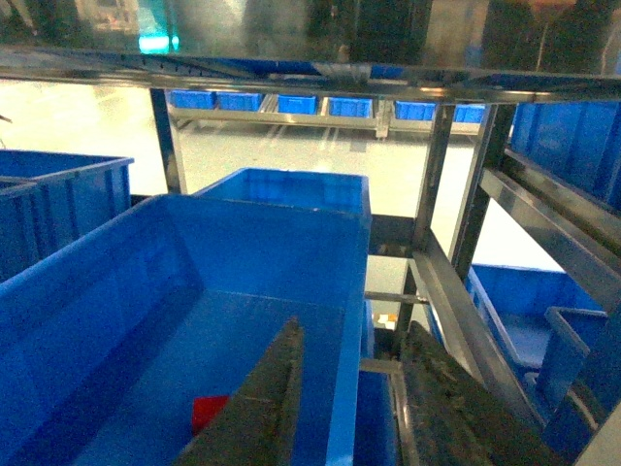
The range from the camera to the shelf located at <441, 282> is 82 centimeters.
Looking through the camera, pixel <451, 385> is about 8 centimeters away.
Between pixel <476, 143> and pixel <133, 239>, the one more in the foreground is pixel <133, 239>.
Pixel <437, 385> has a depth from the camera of 8 centimeters.
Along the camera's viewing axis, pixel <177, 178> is 101 centimeters out.
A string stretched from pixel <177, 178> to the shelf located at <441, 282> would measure 71 centimeters.
